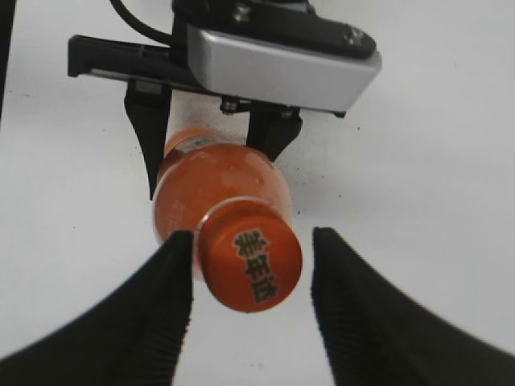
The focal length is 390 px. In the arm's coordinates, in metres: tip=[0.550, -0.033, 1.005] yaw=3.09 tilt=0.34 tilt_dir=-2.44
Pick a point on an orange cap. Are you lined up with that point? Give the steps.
Orange cap: at (249, 256)
Where the gripper would land: (255, 260)
Offset right in the picture ≈ -0.003 m
Offset up in the picture ≈ 0.005 m
Picture right, in the arm's axes = (cos(yaw), sin(yaw)) = (cos(3.09), sin(3.09)) = (-0.999, 0.052)
Picture up, in the arm's axes = (-sin(yaw), cos(yaw)) = (-0.052, -0.999)
Move = offset right · picture right + offset up · picture up = -0.003 · (-0.999, 0.052) + 0.005 · (-0.052, -0.999) = (0.003, -0.005) m
Target = tip + move = (0.550, -0.033) + (0.003, -0.005) = (0.553, -0.038) m
Distance to move = √(0.003² + (-0.005)²) = 0.006 m
Lined up (within 0.02 m)? 0.006 < 0.02, so yes
